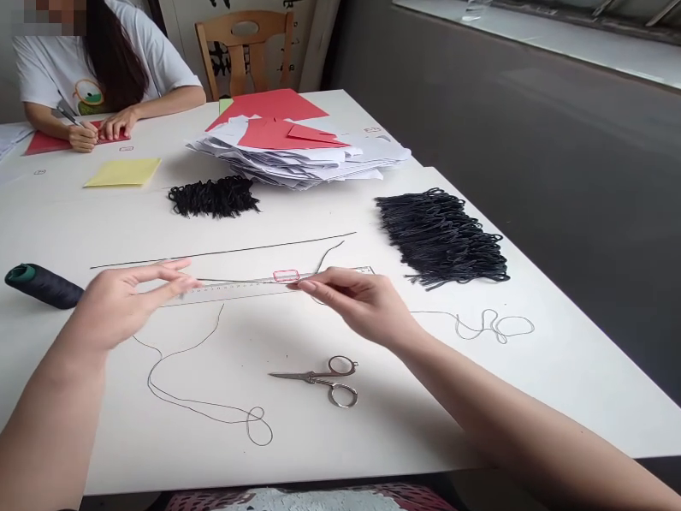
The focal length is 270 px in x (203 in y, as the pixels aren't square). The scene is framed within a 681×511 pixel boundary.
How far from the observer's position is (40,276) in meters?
0.23

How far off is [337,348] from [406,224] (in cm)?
29.8

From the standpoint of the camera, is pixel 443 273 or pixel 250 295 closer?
pixel 250 295

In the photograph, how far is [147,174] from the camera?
1.805 feet

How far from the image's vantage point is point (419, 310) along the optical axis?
0.43 metres

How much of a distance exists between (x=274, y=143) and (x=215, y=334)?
0.52m

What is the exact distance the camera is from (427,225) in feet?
1.72

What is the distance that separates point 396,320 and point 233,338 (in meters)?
0.20

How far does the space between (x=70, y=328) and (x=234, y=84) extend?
1638 mm

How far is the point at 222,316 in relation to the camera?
0.35 meters

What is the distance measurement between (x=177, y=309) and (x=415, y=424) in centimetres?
32.5

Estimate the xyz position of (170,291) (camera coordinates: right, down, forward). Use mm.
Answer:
(-145, 41, 204)

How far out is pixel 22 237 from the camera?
35.1 centimetres

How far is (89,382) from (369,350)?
30.8 cm

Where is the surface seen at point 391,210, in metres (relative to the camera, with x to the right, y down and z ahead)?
(0.080, -0.103, 0.555)

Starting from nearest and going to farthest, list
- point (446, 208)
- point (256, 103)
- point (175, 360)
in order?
point (175, 360)
point (446, 208)
point (256, 103)

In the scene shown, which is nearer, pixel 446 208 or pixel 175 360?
pixel 175 360

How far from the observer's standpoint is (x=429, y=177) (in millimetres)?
660

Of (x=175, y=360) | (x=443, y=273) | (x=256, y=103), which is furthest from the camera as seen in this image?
(x=256, y=103)

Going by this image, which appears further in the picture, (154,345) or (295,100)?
(295,100)

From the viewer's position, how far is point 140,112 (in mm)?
709

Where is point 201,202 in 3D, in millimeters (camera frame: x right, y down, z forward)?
(-257, -139, 475)

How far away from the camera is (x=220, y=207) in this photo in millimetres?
475
